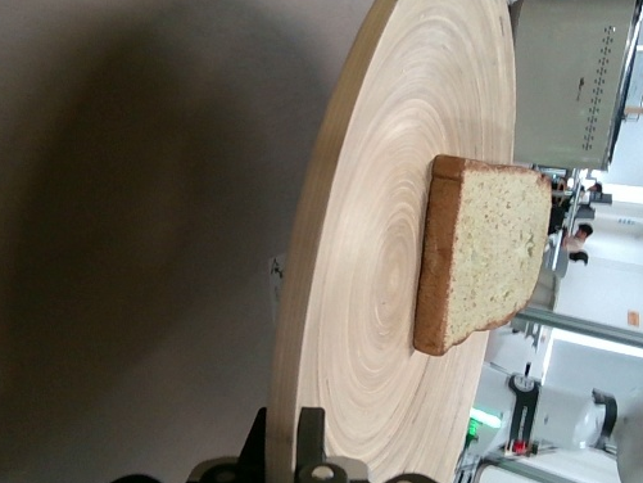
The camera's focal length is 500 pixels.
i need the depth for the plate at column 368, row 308 0.229 meters
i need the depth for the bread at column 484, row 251 0.298 meters
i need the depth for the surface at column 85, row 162 0.174 meters
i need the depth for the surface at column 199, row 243 0.234 meters
